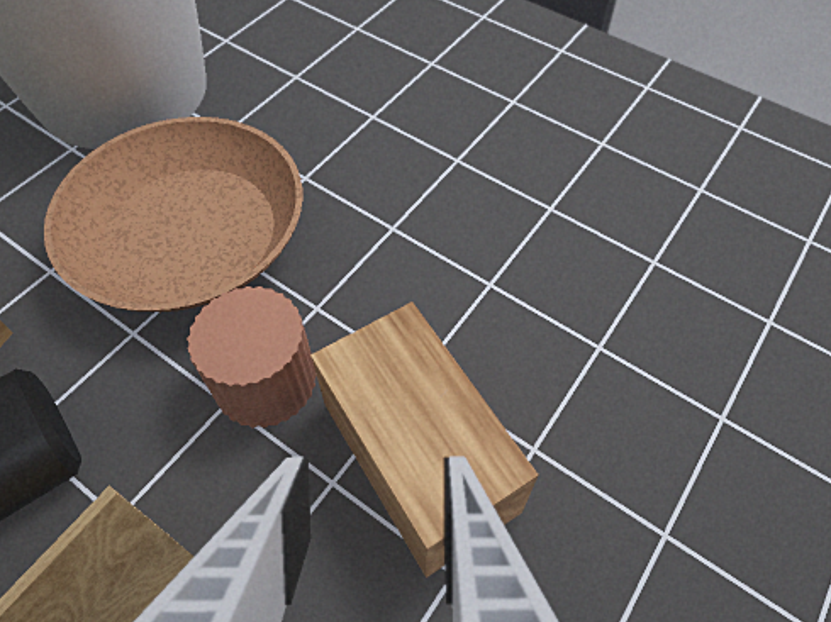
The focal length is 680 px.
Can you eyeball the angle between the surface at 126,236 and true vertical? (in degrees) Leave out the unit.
90

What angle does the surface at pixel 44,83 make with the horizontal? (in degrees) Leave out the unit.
84

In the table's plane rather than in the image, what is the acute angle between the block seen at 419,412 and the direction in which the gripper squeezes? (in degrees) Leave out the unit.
58

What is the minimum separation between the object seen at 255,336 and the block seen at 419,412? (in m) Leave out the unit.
0.005

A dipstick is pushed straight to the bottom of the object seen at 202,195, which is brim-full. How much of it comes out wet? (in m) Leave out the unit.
0.015

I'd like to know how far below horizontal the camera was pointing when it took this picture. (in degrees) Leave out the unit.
59

